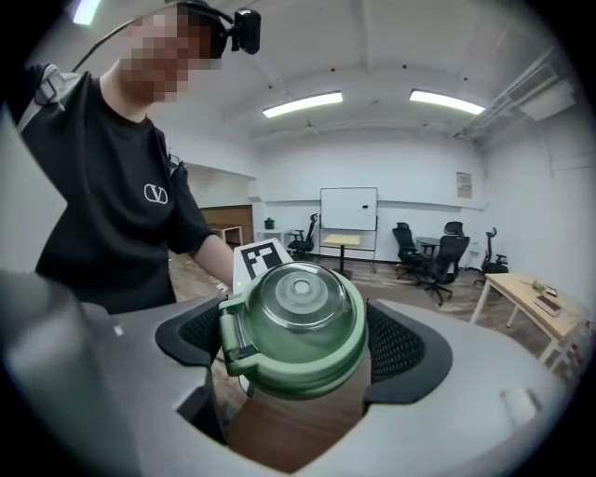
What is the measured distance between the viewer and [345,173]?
9.672ft

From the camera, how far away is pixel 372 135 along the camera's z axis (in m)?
2.53

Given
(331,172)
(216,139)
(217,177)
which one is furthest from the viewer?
(217,177)

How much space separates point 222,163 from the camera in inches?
101.89

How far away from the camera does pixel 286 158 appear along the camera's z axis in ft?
11.18

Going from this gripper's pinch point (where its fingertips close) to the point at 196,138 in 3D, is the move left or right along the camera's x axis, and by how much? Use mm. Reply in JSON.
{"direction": "left", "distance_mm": 1825}

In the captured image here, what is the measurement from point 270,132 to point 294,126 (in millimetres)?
643

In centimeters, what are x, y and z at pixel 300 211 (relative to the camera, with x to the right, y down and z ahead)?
(9.1, -53.0, 354.7)

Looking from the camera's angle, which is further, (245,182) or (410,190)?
(245,182)

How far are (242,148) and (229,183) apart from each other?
147.7 cm

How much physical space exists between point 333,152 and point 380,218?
1850 millimetres

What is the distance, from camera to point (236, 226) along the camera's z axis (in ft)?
13.53

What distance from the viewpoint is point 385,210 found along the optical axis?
109.49 inches

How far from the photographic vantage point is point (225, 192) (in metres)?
4.26

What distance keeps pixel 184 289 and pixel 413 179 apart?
205.43 inches

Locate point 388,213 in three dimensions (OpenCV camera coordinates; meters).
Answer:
(2.037, -0.396, 2.763)

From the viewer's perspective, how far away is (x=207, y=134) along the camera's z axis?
2129 mm

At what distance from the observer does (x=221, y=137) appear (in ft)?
7.96

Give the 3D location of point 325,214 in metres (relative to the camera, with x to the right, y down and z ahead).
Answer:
(0.655, -0.388, 3.138)

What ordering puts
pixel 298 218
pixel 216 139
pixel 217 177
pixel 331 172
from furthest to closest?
pixel 217 177
pixel 298 218
pixel 331 172
pixel 216 139

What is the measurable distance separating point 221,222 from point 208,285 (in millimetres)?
2880

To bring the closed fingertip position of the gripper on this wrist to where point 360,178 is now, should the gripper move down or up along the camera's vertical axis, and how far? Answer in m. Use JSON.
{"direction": "up", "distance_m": 1.237}

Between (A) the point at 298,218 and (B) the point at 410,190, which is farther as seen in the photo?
(A) the point at 298,218

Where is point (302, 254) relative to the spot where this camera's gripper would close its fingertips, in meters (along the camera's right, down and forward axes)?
(0.148, 0.551, 3.508)

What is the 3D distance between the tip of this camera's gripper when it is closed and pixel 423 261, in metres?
2.89

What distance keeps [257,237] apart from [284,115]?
3136 mm

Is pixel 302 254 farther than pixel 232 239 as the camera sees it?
No
